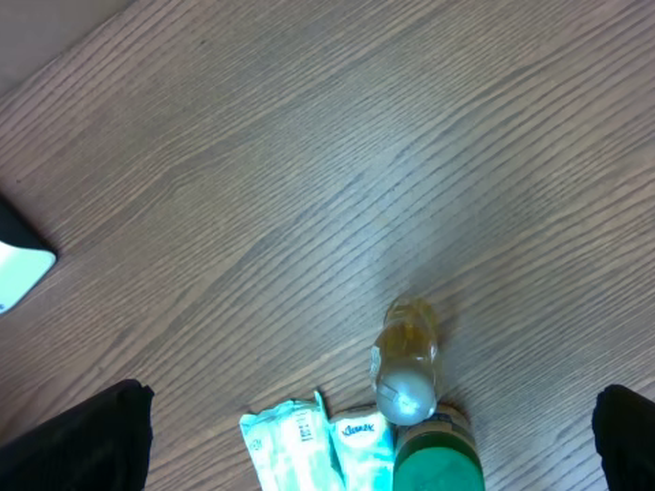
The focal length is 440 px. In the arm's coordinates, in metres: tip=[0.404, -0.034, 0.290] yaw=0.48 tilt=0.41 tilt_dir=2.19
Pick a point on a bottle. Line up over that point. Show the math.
Bottle: at (404, 373)
Where the gripper would land: (405, 277)
Error right in the image ≈ 0.003 m
Error up in the image ≈ -0.035 m
Image right, in the arm's axes = (cos(yaw), sin(yaw)) = (cos(0.48), sin(0.48)) = (0.887, 0.462)
Image up, in the arm's axes = (-sin(yaw), cos(yaw)) = (-0.462, 0.887)
Move = error right × image right + error up × image up = 0.003 × (0.887, 0.462) + (-0.035) × (-0.462, 0.887) = (0.019, -0.030) m
Goal = tip + move = (0.404, -0.034) + (0.019, -0.030) = (0.423, -0.064) m
Length of the move = √(0.019² + (-0.030)²) = 0.036 m
Already lined up (within 0.02 m)? 0.036 ≥ 0.02, so no
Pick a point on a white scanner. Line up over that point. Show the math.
White scanner: at (3, 259)
Where the gripper would land: (405, 277)
Error right in the image ≈ -0.339 m
Error up in the image ≈ 0.013 m
Image right, in the arm's axes = (cos(yaw), sin(yaw)) = (cos(0.48), sin(0.48)) = (0.887, 0.462)
Image up, in the arm's axes = (-sin(yaw), cos(yaw)) = (-0.462, 0.887)
Move = error right × image right + error up × image up = -0.339 × (0.887, 0.462) + 0.013 × (-0.462, 0.887) = (-0.307, -0.145) m
Goal = tip + move = (0.404, -0.034) + (-0.307, -0.145) = (0.097, -0.179) m
Length of the move = √((-0.307)² + (-0.145)²) = 0.340 m
Already lined up (within 0.02 m)? 0.340 ≥ 0.02, so no
